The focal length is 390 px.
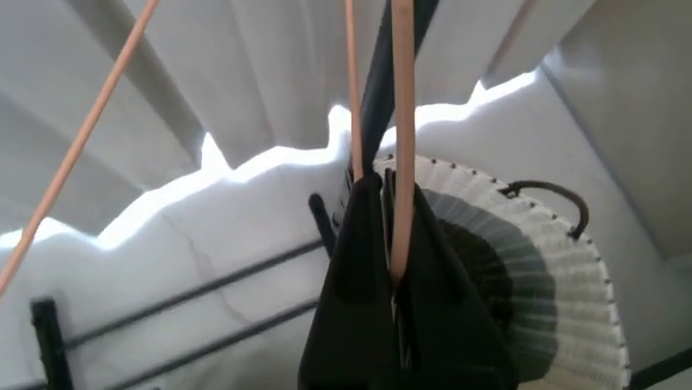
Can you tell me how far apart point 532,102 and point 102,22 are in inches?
45.25

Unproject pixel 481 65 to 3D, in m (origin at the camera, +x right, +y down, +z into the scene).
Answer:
(0.344, -0.331, 0.981)

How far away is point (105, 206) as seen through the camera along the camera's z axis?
925 millimetres

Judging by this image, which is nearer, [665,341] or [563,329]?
[563,329]

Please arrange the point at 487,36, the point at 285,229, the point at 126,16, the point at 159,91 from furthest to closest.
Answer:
the point at 285,229
the point at 487,36
the point at 159,91
the point at 126,16

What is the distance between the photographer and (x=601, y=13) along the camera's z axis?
1034 mm

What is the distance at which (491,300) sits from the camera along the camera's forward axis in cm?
91.8

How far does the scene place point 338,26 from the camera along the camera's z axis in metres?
0.653

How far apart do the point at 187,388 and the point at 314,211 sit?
1.761 feet

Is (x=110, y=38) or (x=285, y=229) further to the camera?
(x=285, y=229)

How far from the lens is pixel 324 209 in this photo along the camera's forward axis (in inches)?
41.65

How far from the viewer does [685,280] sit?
3.621ft

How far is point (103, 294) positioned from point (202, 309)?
0.251m

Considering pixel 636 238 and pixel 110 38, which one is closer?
pixel 110 38

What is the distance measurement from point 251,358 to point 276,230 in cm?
32.7

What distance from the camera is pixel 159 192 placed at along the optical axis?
3.345ft

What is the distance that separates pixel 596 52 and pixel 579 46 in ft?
0.193

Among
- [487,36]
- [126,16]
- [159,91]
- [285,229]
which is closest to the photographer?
[126,16]

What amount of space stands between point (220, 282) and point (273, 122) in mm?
438

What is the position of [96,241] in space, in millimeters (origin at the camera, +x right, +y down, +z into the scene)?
(-648, 120, 1001)

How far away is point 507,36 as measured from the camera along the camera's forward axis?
2.937 feet

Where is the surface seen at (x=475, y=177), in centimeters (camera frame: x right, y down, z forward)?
(22.1, -3.0, 66.1)

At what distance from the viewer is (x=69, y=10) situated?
48.6 cm
